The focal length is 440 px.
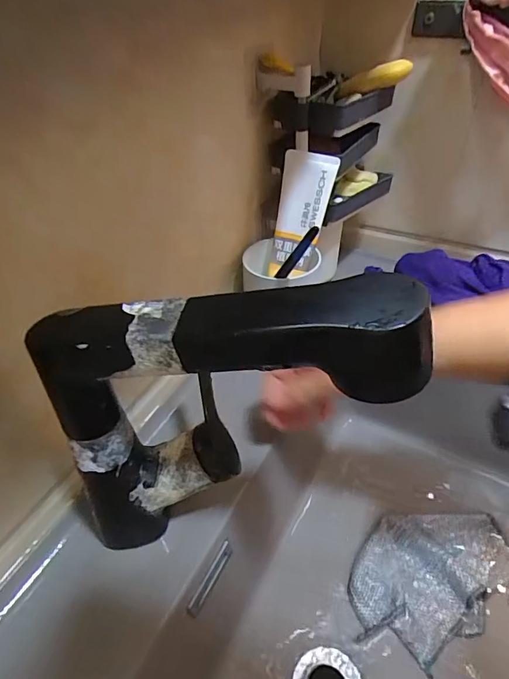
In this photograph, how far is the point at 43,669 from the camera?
0.288m

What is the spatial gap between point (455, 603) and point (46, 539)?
36.1cm

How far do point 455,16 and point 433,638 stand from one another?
58.8 centimetres

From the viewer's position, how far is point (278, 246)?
0.461 meters

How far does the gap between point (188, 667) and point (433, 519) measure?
0.279 metres

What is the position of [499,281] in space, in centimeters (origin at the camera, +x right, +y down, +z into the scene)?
(27.4, -6.5, 49.4)

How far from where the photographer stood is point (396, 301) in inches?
6.99

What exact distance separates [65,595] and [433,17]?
1.963 feet

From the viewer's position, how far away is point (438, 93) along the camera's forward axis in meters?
0.485

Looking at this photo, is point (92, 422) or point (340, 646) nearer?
point (92, 422)

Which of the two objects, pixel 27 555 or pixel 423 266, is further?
pixel 423 266

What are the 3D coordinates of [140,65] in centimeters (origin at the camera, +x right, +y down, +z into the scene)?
(-7.2, -17.4, 28.1)

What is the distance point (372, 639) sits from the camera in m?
0.396

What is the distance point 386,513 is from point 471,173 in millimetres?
403

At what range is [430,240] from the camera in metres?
0.590

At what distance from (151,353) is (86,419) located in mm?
78

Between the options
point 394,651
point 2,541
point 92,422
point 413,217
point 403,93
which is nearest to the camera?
point 92,422

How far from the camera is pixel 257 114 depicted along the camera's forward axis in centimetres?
44.1

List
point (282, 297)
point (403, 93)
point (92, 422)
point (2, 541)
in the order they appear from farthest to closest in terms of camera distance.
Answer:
point (403, 93)
point (2, 541)
point (92, 422)
point (282, 297)

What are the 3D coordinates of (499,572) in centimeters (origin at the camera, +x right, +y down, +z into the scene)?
(23.9, 22.6, 43.1)

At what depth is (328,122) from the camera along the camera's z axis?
1.363 ft

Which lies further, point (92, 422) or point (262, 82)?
point (262, 82)

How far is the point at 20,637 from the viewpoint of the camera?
0.945ft
